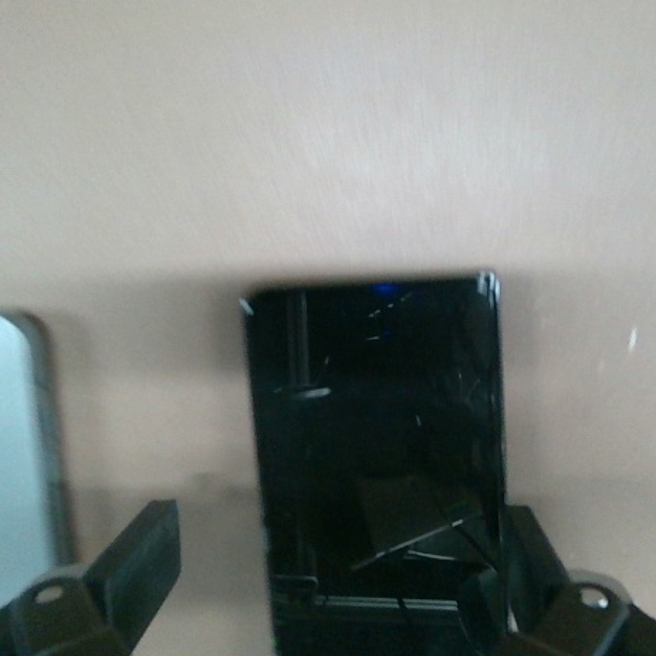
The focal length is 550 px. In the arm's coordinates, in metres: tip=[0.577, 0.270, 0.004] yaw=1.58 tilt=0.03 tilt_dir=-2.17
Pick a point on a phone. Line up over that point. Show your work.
Phone: pixel (376, 375)
Spot straight below the gripper: (346, 517)
Gap right in the picture ≈ 0.009 m
Gap up in the picture ≈ 0.043 m
Picture right, in the arm's axes = (cos(yaw), sin(yaw)) = (cos(1.58), sin(1.58)) = (-0.009, 1.000)
Picture up, in the arm's axes = (-sin(yaw), cos(yaw)) = (-1.000, -0.009)
Move = gap right × picture right + gap up × picture up = 0.009 × (-0.009, 1.000) + 0.043 × (-1.000, -0.009) = (-0.043, 0.009) m
Target = tip + move = (0.577, 0.270) + (-0.043, 0.009) = (0.534, 0.279) m
Distance to move = √((-0.043)² + 0.009²) = 0.044 m
Lined up before the move (within 0.02 m)? 0.044 ≥ 0.02, so no
